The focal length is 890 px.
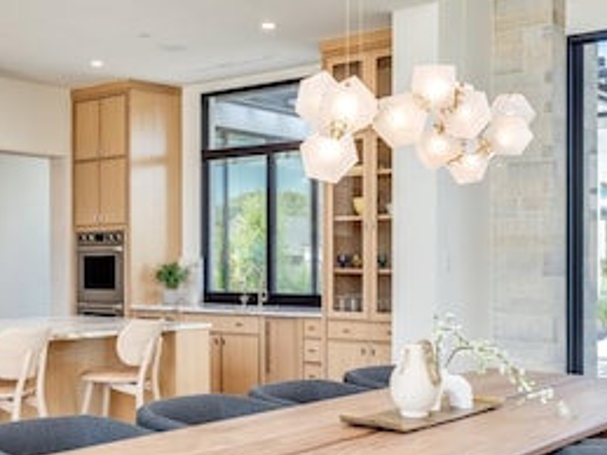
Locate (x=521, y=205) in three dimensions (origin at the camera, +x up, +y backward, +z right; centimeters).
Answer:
(15, -613, 149)

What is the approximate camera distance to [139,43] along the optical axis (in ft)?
21.3

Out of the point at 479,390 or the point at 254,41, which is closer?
the point at 479,390

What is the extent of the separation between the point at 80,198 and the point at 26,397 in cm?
397

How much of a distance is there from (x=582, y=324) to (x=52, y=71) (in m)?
4.67

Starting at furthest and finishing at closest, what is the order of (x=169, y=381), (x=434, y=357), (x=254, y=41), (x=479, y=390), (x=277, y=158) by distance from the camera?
(x=277, y=158) > (x=254, y=41) > (x=169, y=381) > (x=479, y=390) > (x=434, y=357)

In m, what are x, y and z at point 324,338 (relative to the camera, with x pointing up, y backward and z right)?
(-0.80, -6.34, 0.15)

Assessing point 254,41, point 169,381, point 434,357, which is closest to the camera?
point 434,357

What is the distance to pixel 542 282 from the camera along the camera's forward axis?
6.01 m

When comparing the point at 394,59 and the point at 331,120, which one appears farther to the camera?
the point at 394,59

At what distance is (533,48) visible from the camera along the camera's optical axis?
6.11 m

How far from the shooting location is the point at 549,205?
6032mm

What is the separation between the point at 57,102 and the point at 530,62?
14.0ft

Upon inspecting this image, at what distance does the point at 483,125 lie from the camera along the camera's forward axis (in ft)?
11.0

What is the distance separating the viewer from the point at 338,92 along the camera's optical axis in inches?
121

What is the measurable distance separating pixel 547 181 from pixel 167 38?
2828 millimetres

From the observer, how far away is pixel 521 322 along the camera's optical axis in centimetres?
608

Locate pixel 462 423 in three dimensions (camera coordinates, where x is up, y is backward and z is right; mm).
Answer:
(-641, -2903, 520)

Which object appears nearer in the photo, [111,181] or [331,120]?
[331,120]

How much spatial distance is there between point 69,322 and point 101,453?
9.19 feet

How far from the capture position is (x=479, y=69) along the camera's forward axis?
602cm

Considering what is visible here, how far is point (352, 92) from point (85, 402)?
8.78ft

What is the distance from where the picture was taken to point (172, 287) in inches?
302
